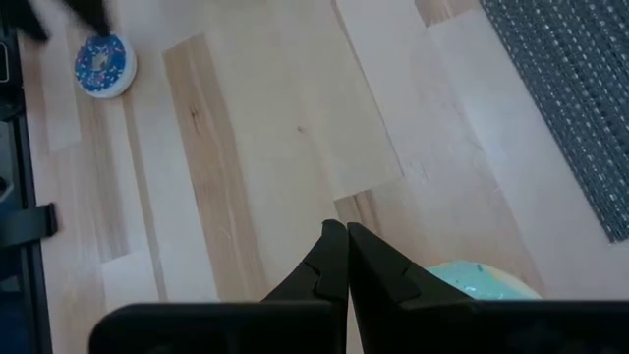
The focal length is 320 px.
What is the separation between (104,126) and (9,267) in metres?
0.13

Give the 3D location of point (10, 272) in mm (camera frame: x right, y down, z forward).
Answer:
(-235, 71, 242)

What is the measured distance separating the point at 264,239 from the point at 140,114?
13.8cm

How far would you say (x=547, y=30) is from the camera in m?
0.17

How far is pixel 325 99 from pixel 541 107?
11.9 centimetres

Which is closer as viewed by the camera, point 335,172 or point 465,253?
point 465,253

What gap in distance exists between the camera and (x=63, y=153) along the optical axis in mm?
253

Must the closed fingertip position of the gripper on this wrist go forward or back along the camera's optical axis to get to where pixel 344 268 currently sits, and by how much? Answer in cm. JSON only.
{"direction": "back", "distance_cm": 3.7}

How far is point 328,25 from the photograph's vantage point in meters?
0.21

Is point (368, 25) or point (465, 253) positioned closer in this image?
point (465, 253)

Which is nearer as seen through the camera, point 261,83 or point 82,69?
point 261,83

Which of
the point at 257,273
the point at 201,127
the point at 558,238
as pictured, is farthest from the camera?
the point at 201,127

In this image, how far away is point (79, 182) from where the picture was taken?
24.4 centimetres

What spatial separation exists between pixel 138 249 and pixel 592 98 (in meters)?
0.29

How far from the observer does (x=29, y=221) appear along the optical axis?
0.24 meters

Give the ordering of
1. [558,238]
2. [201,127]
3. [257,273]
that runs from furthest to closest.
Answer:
[201,127], [257,273], [558,238]

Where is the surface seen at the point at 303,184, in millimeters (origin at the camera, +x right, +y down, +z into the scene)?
(-9, 3, 196)

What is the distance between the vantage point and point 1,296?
0.783 feet

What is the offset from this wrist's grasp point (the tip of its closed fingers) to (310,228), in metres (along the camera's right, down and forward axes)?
(-0.015, 0.011, 0.082)

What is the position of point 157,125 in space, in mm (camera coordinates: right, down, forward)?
(-117, -40, 232)

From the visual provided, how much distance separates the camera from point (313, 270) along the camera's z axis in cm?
7.0

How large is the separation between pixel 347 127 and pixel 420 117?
0.139 feet

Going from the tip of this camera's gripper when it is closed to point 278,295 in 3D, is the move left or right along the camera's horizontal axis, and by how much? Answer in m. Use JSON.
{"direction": "left", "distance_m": 0.018}

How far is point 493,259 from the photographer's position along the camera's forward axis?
0.535ft

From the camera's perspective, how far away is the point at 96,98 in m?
0.25

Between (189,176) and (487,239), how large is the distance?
18.8 centimetres

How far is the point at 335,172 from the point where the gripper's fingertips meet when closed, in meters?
0.09
